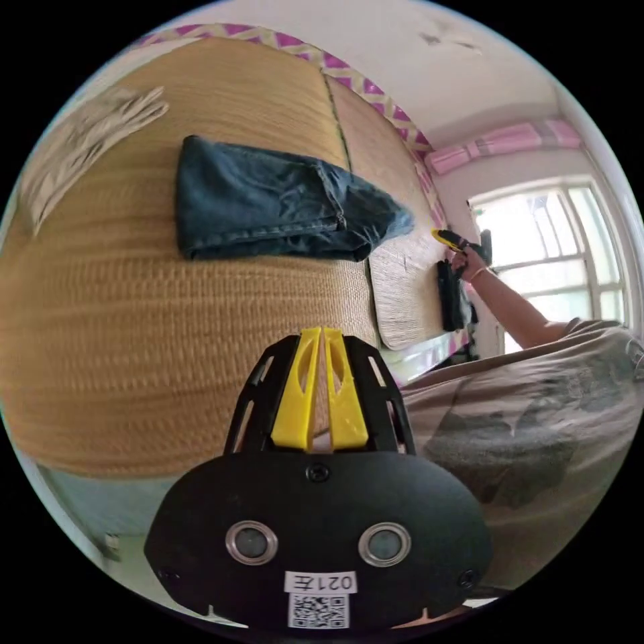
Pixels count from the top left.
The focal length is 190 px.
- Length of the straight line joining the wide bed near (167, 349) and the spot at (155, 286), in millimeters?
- My estimate is 111 mm.
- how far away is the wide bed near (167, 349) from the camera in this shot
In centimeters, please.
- That's 25.4 cm.
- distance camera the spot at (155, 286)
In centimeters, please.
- Depth: 24.5 cm.
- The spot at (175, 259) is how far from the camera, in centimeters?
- 26.6 cm or so.
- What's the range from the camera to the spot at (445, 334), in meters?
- About 1.209 m from the camera.
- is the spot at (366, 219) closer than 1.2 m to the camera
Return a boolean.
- True
